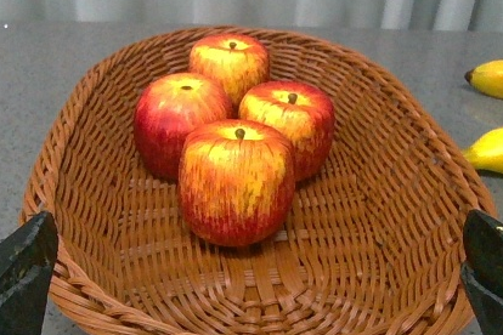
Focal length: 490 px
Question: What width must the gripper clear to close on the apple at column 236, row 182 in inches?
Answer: 2.6

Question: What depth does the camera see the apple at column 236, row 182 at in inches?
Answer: 9.9

